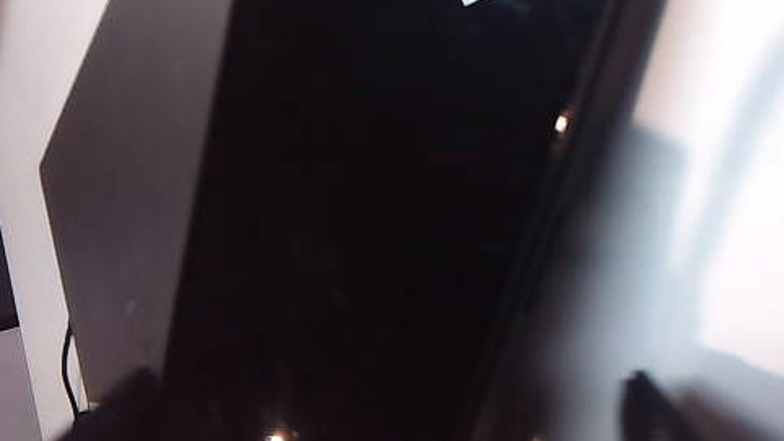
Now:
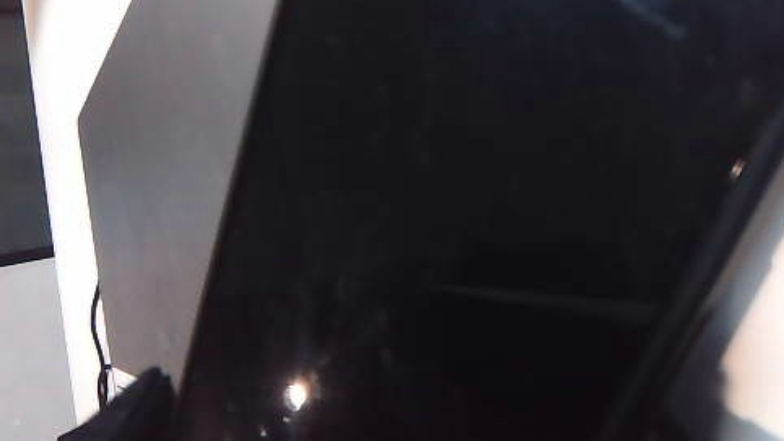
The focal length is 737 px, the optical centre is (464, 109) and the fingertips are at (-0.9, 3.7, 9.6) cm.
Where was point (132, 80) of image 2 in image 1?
[94, 118]
